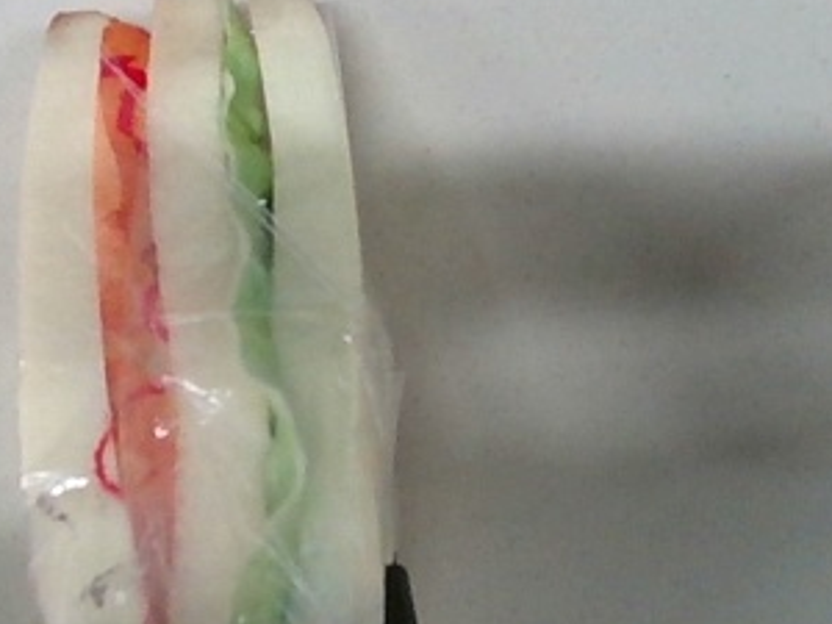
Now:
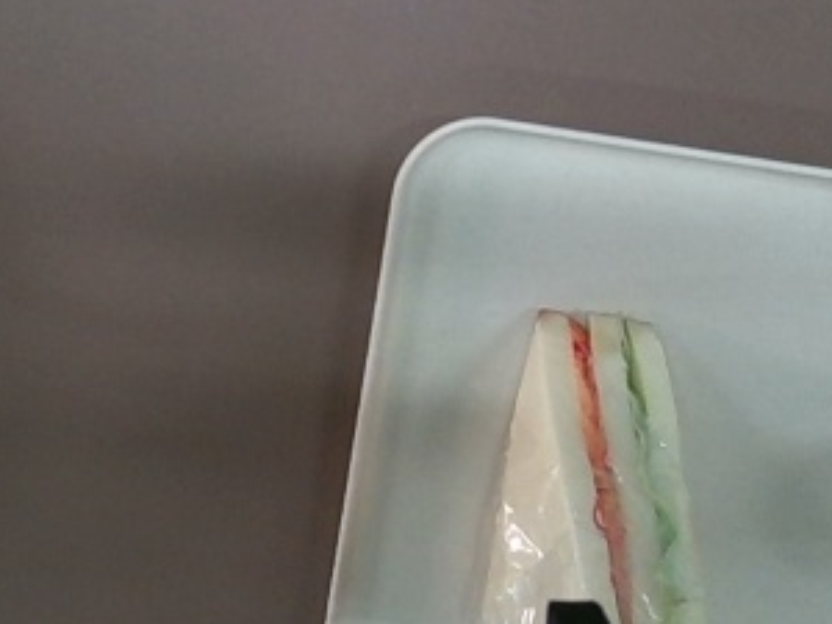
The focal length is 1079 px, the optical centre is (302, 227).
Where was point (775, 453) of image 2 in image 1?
[645, 225]
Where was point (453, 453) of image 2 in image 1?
out of view
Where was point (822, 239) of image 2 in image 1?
out of view
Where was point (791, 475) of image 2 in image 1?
[692, 266]
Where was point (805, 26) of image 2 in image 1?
out of view
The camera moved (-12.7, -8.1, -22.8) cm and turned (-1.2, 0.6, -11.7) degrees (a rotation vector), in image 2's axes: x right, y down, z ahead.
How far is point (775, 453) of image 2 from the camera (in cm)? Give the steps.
Match in image 1: (645, 225)
Lens distortion: small
Corrected for the turn = (645, 225) rotated by (1.2, -0.6, 11.7) degrees = (628, 271)
Shift in y = 271 - 453 = -182 px
Pixels from centre = 271 - 227 = 44 px
Depth = (focal length · move down - pixels from centre · move ahead) / shift = (1079 · (-8.1) - 44 · (-22.8)) / (-182) = (-8739.9 - (-1003.2)) / (-182) = -7736.7 / (-182) = 42.5 cm
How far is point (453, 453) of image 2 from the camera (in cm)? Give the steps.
Match in image 1: out of view, so can't triangulate
Depth ≈ 43.4 cm
